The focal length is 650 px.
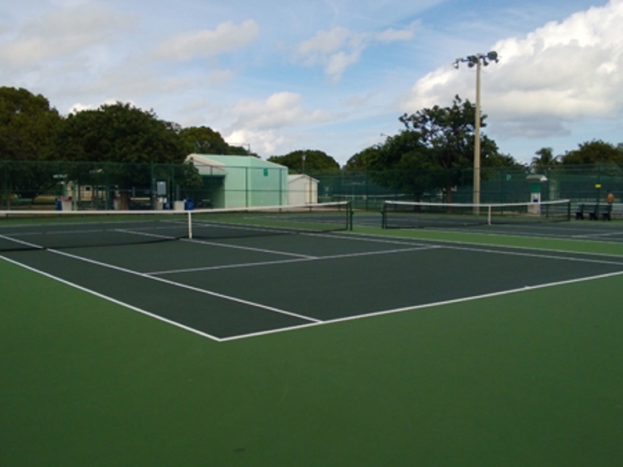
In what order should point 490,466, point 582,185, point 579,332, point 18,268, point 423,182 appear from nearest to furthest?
1. point 490,466
2. point 579,332
3. point 18,268
4. point 582,185
5. point 423,182

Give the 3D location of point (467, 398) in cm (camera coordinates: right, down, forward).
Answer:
(107, 113, 448)

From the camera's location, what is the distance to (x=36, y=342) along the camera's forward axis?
613 cm

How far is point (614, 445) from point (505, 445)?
615mm

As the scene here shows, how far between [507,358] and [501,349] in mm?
308

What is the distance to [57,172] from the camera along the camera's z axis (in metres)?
31.4

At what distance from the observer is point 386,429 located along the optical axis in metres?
3.93

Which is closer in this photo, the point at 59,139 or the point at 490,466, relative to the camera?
the point at 490,466

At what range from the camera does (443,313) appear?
290 inches

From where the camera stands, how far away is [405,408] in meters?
4.28

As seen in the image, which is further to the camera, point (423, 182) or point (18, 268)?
point (423, 182)

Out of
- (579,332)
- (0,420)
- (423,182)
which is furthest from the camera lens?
(423,182)

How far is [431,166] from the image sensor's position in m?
38.6

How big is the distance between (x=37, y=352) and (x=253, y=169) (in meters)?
38.6

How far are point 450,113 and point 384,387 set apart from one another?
1433 inches

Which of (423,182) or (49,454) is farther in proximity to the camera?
(423,182)

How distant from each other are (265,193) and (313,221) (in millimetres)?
13812

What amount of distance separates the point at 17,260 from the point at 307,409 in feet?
34.0

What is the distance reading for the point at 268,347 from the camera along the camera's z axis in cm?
587

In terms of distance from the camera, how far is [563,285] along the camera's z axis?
9422 millimetres

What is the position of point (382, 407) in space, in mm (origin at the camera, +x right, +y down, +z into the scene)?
(470, 1148, 4300)

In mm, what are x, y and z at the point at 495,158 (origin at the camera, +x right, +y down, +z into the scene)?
(11075, -4489, 39164)

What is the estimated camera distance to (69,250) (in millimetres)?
14889
